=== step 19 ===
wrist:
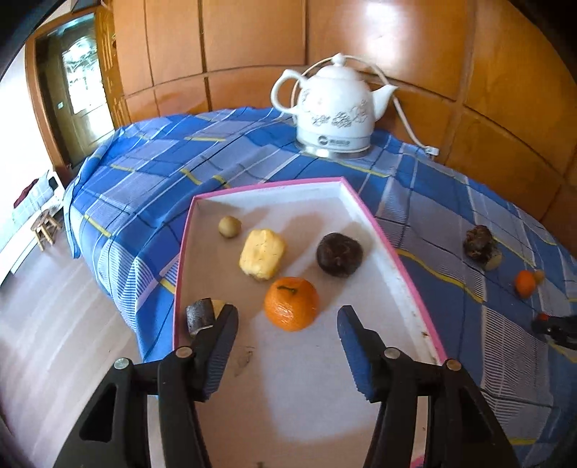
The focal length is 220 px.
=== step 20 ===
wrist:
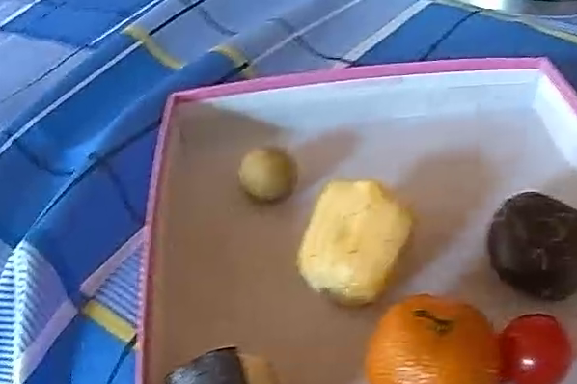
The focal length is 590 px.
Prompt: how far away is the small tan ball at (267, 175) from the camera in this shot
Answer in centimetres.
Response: 23.7 centimeters.

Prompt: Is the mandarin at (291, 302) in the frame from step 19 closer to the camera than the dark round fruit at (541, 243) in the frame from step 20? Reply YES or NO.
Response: YES.

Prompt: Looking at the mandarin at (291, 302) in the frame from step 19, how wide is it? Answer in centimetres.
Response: 4.0 centimeters.

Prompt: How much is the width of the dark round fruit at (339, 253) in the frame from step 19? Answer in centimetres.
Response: 4.3 centimeters.

